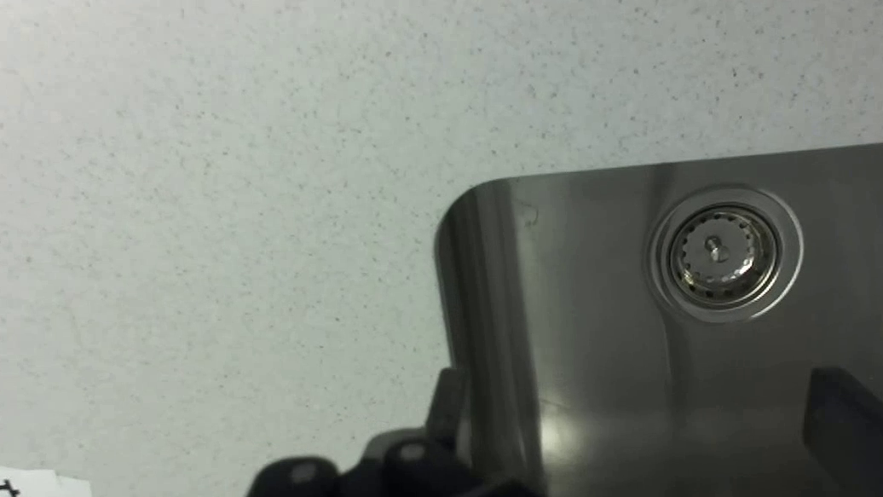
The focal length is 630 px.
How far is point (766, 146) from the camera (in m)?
0.315
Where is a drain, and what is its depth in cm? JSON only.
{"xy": [725, 239], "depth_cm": 50.9}
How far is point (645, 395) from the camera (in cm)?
55.3
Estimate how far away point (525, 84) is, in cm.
31.6
